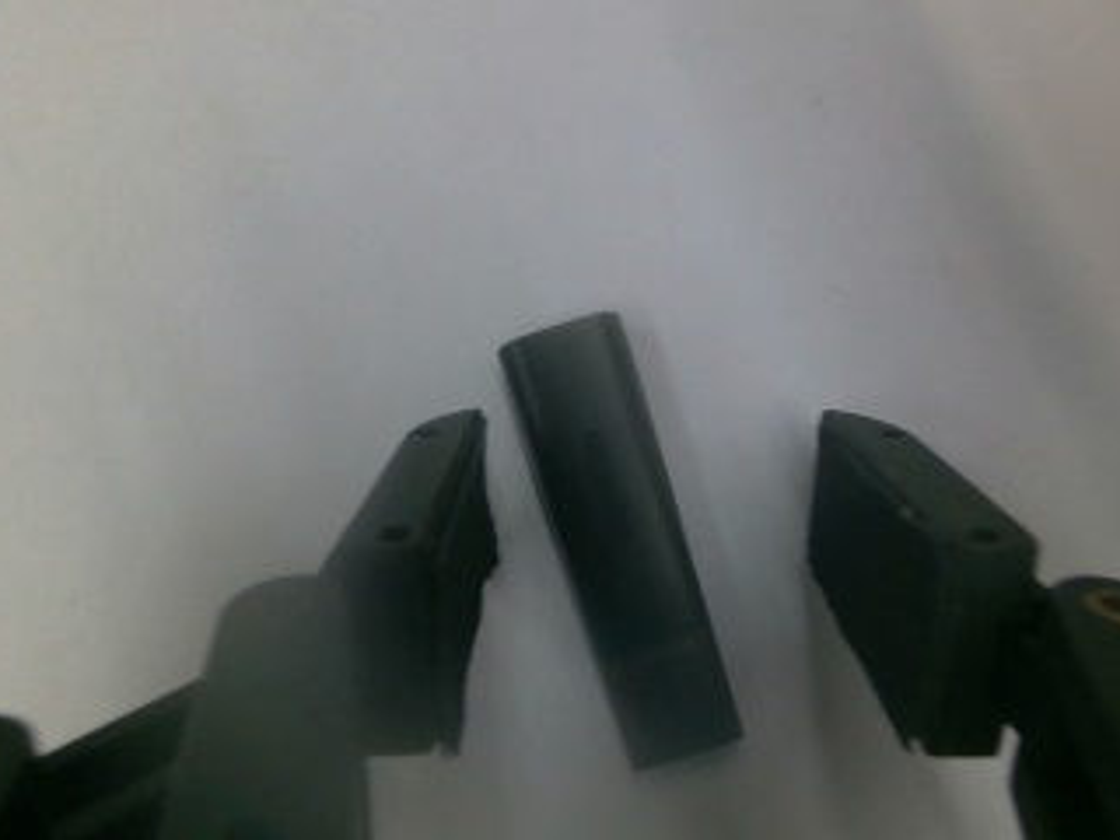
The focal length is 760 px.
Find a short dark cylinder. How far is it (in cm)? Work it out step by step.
Pixel: (614, 526)
Endpoints: (557, 328), (683, 758)
Span in the image = sqrt((683 - 557)^2 + (758 - 328)^2) = 448 px
Real span: about 6.2 cm
Depth = focal length * real span / span in the image = 760 * 6.2 / 448 = 10.5 cm
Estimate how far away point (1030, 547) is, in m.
0.06
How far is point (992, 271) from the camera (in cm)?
11.3
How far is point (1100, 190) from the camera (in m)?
0.11
